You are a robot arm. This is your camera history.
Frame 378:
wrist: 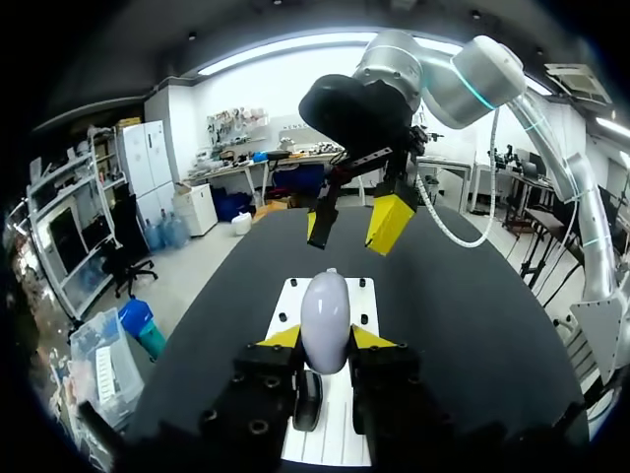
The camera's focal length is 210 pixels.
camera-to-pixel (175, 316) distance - 4.1 feet.
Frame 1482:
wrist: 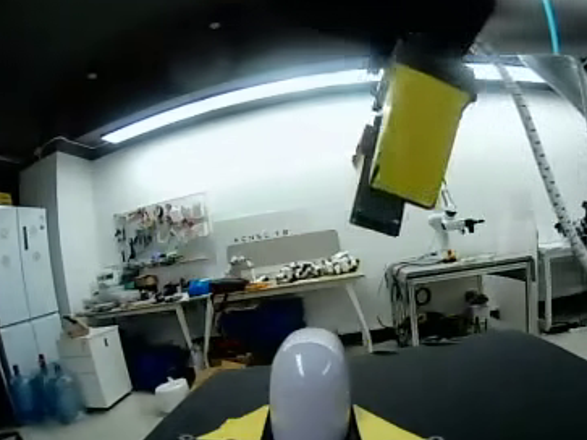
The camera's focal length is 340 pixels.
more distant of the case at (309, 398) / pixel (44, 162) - Pixel (44, 162).
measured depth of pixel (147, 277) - 10.8 feet.
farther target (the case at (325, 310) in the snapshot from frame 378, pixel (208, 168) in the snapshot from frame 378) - Pixel (208, 168) in the snapshot from frame 378.
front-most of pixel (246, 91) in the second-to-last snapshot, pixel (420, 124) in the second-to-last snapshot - Pixel (420, 124) in the second-to-last snapshot.
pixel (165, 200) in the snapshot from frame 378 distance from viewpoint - 8.0 feet.
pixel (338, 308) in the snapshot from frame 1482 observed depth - 9.8 feet.
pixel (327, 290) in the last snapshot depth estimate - 9.9 feet.
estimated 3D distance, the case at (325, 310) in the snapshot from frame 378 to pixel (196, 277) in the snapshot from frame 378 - 6.7 feet.
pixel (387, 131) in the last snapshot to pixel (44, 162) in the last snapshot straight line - 13.8 feet.
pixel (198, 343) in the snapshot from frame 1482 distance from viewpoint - 9.4 feet.
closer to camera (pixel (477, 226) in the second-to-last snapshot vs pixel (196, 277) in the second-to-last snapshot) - Pixel (196, 277) in the second-to-last snapshot.
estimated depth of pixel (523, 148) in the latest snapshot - 9.5 feet.
